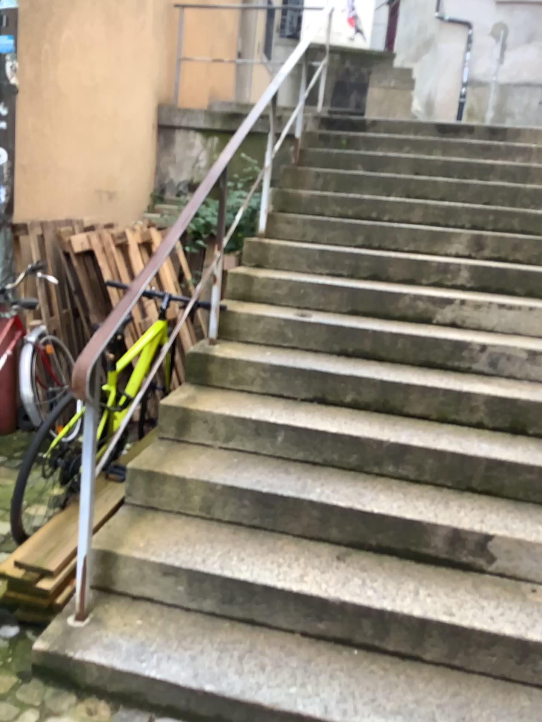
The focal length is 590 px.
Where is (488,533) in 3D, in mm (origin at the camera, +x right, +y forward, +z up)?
(794, 2145, -655)

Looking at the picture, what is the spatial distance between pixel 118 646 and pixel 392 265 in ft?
8.49

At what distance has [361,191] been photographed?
4398 millimetres

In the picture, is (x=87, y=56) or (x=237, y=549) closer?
(x=237, y=549)

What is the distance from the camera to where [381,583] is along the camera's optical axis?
2023 millimetres

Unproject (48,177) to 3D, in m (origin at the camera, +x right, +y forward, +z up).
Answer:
(-1.39, 3.70, 1.10)

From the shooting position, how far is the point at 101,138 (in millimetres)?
4371

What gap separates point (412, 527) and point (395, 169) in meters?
3.36

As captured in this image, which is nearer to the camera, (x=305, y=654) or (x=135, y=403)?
(x=305, y=654)

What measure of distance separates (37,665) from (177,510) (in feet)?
2.29

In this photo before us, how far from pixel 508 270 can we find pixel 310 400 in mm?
1541

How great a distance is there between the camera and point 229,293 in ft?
11.2

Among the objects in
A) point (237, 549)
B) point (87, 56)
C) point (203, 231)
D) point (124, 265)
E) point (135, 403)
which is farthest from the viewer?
point (203, 231)

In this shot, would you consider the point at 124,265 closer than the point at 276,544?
No

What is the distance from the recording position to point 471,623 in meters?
1.86

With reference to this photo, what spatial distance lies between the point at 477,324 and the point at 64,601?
2330 millimetres

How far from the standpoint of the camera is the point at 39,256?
3529mm

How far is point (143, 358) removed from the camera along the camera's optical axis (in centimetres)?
276

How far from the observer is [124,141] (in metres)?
4.82

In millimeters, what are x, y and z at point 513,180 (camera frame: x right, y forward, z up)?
(1756, 4250, 1244)

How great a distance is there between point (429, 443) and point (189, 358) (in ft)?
3.98

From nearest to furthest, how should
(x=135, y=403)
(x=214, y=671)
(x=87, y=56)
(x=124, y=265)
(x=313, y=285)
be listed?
(x=214, y=671), (x=135, y=403), (x=313, y=285), (x=124, y=265), (x=87, y=56)

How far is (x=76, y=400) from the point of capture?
2.07 m
